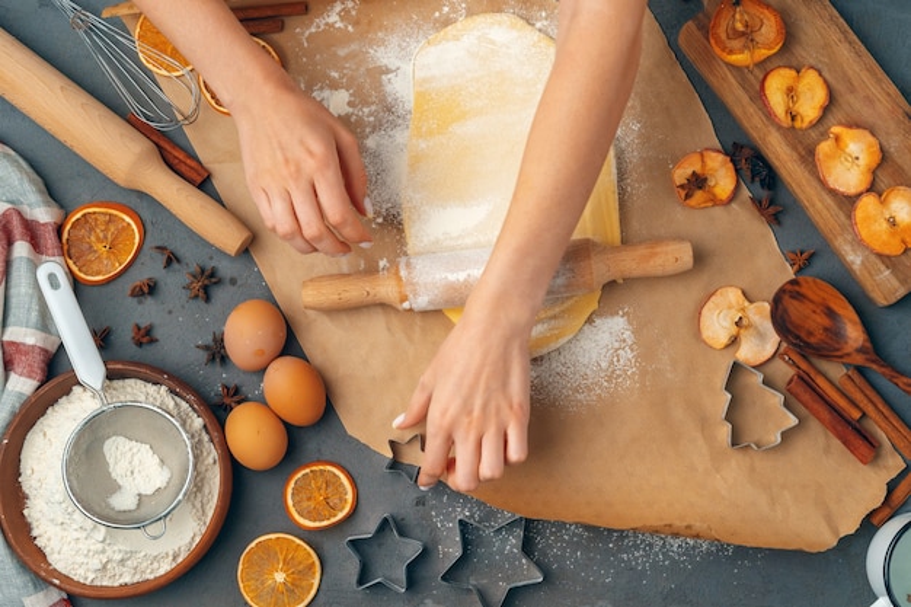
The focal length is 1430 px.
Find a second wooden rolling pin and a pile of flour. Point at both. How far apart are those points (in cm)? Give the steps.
Second wooden rolling pin: at (467, 268), depth ≈ 107.5 cm
Pile of flour: at (92, 537), depth ≈ 108.5 cm
Gap in the image plane ≈ 35.1 cm
Depth gap = 108.5 − 107.5 = 1.0 cm
Total distance = √(gap in the image plane² + depth gap²) = √(35.1² + 1.0²) = 35.1 cm
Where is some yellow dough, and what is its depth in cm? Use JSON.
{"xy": [486, 150], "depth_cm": 111.9}
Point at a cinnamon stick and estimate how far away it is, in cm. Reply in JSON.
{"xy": [833, 419], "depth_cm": 110.4}
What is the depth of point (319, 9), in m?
1.142
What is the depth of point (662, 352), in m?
1.121
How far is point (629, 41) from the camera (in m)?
0.964
